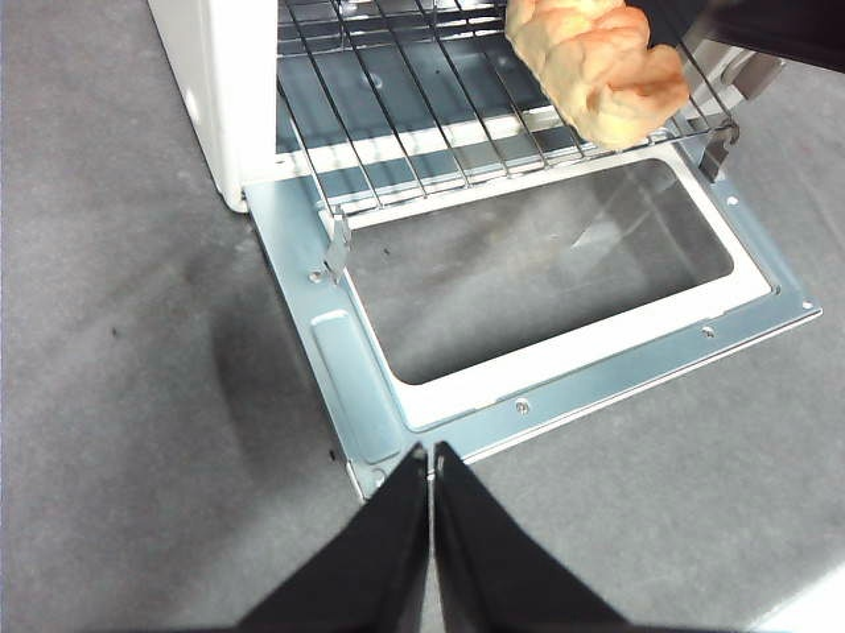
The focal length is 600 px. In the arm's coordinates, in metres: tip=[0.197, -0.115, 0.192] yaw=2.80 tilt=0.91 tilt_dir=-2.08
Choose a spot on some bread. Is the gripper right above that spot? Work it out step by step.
Bread: at (614, 86)
Spot straight below the gripper: (353, 576)
Gap right in the image ≈ 0.105 m
Gap up in the image ≈ 0.213 m
Image right, in the arm's axes = (cos(yaw), sin(yaw)) = (cos(2.80), sin(2.80)) = (-0.942, 0.335)
Image up, in the arm's axes = (-sin(yaw), cos(yaw)) = (-0.335, -0.942)
Move = gap right * image right + gap up * image up = 0.105 * (-0.942, 0.335) + 0.213 * (-0.335, -0.942) = (-0.170, -0.165) m
Target = tip + move = (0.197, -0.115) + (-0.170, -0.165) = (0.027, -0.280) m
Distance to move = sqrt((-0.170)^2 + (-0.165)^2) = 0.237 m
Lined up (within 0.02 m)? 0.237 >= 0.02, so no
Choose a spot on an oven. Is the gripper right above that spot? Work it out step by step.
Oven: at (491, 276)
Spot straight below the gripper: (353, 576)
Gap right in the image ≈ 0.070 m
Gap up in the image ≈ 0.165 m
Image right, in the arm's axes = (cos(yaw), sin(yaw)) = (cos(2.80), sin(2.80)) = (-0.942, 0.335)
Image up, in the arm's axes = (-sin(yaw), cos(yaw)) = (-0.335, -0.942)
Move = gap right * image right + gap up * image up = 0.070 * (-0.942, 0.335) + 0.165 * (-0.335, -0.942) = (-0.121, -0.132) m
Target = tip + move = (0.197, -0.115) + (-0.121, -0.132) = (0.076, -0.247) m
Distance to move = sqrt((-0.121)^2 + (-0.132)^2) = 0.179 m
Lined up (within 0.02 m)? 0.179 >= 0.02, so no
